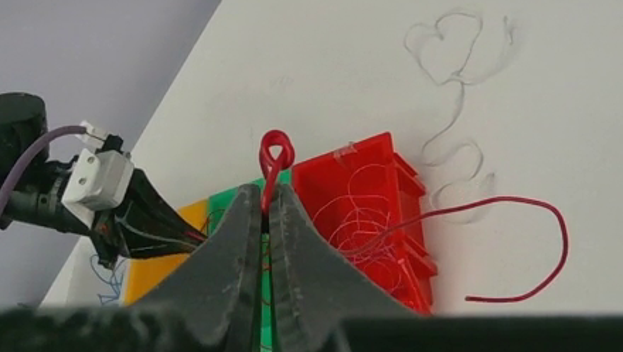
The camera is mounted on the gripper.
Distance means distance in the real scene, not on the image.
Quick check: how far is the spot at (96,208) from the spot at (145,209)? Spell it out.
fifty-four millimetres
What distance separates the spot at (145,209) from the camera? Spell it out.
five hundred fifty-eight millimetres
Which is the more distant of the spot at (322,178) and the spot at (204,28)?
the spot at (204,28)
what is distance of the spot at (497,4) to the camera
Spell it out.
seven hundred thirteen millimetres
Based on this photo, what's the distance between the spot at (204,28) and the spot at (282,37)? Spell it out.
two hundred sixteen millimetres
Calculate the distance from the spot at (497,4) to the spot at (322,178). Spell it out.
two hundred ninety-four millimetres
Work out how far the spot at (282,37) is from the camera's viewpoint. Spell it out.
nine hundred twenty-seven millimetres
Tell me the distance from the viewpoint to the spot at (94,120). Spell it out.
one thousand nineteen millimetres
